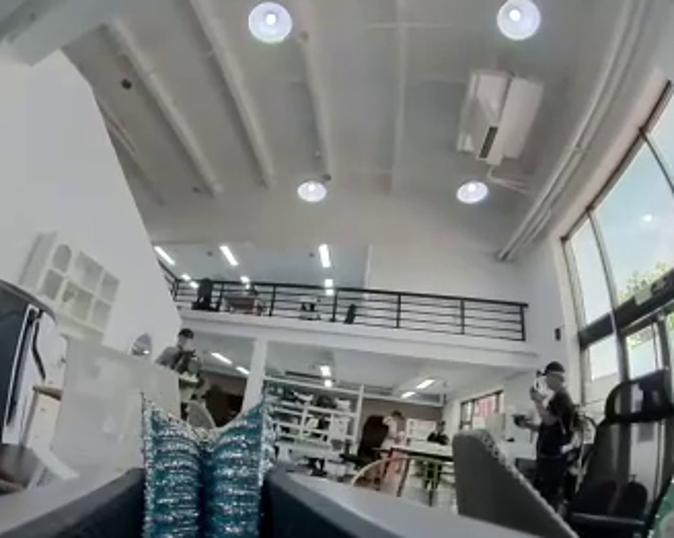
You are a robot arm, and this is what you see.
Input: Pick the farther one: pixel column 93, row 487 or pixel column 29, row 296.
(A) pixel column 29, row 296 (B) pixel column 93, row 487
Output: A
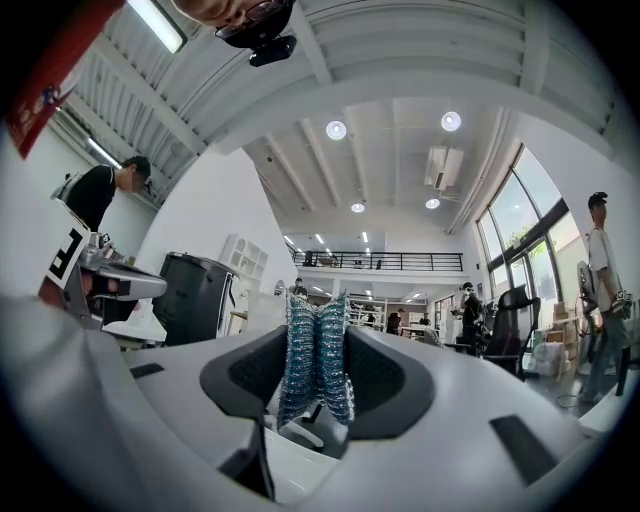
Input: Pick the farther one: pixel column 272, row 388 or pixel column 381, row 240.
(A) pixel column 381, row 240 (B) pixel column 272, row 388
Output: A
